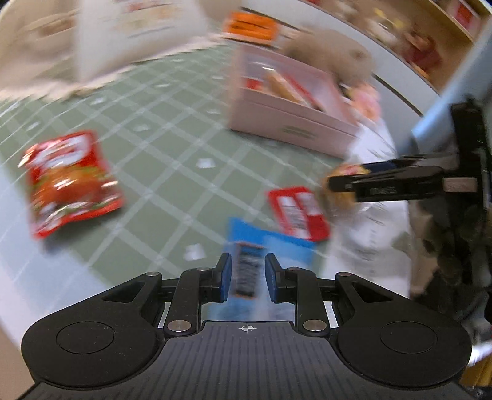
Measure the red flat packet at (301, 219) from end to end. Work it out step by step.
Actual span ~ 7.4 cm
Opposite edges: (285, 187), (312, 242)
Span in pixels = sqrt((312 - 285)**2 + (242 - 187)**2) = 61 px
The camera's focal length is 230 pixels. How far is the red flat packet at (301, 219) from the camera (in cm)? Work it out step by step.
Depth = focal length * actual span / span in pixels = 230 * 7.4 / 61 = 27.9 cm
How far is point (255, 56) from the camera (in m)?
0.374
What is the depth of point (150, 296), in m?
0.075
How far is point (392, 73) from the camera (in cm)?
96.6
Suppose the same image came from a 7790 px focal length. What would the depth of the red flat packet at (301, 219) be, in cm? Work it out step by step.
Depth = focal length * actual span / span in pixels = 7790 * 7.4 / 61 = 945.0 cm
